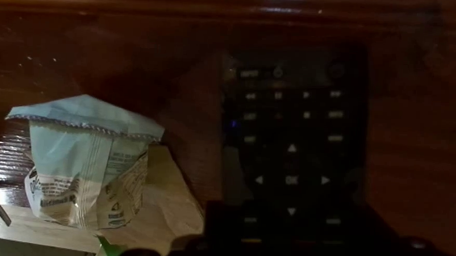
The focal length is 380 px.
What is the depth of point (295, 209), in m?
0.156
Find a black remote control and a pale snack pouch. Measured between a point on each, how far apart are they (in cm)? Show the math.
Black remote control: pixel (316, 152), depth ~ 15.7 cm
Pale snack pouch: pixel (92, 137), depth ~ 22.3 cm
Difference across the image ~ 11.5 cm
Depth difference = 22.3 - 15.7 = 6.6 cm
Straight-line distance = sqrt(difference across the image**2 + depth difference**2) = sqrt(11.5**2 + 6.6**2) = 13.3 cm
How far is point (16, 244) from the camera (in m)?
1.683
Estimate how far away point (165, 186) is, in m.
0.330
